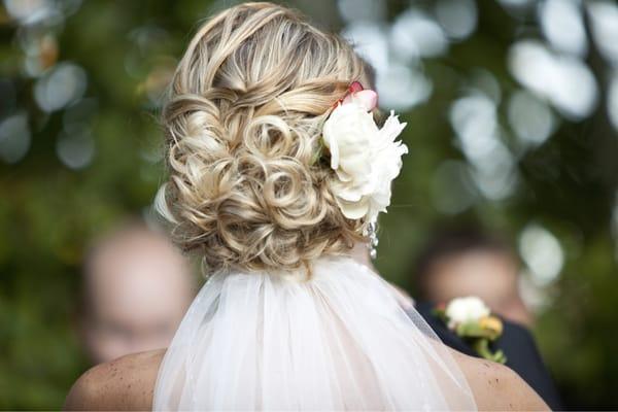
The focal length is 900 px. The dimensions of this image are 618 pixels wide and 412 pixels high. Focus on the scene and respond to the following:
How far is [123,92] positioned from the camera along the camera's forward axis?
15.0 ft

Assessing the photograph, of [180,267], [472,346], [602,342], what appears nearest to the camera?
[472,346]

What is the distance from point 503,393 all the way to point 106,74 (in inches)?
125

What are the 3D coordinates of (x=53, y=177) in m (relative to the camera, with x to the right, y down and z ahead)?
(-1.36, -0.15, 4.77)

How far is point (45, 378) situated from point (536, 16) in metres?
3.50

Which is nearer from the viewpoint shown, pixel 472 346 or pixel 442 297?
pixel 472 346

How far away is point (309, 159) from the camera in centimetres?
204

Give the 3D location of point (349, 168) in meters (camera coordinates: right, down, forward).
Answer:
(0.09, -0.09, 2.05)

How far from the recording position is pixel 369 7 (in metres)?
5.33

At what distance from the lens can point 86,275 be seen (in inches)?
171

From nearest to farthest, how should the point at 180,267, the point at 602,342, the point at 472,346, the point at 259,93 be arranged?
the point at 259,93 < the point at 472,346 < the point at 180,267 < the point at 602,342

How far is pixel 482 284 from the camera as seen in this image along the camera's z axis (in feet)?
15.3

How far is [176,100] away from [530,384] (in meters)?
1.49

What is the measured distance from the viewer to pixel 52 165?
4.81 metres

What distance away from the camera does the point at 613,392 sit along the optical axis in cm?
513

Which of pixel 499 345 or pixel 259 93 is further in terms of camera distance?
pixel 499 345

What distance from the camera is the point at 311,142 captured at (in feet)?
6.73

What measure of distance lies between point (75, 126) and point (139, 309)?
4.53 feet

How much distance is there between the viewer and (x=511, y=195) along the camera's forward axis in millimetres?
5496

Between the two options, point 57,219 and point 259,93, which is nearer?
point 259,93

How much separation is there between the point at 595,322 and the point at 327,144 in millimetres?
3733

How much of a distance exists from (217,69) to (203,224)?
0.37 m

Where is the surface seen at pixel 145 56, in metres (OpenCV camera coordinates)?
(-0.85, -0.78, 4.68)
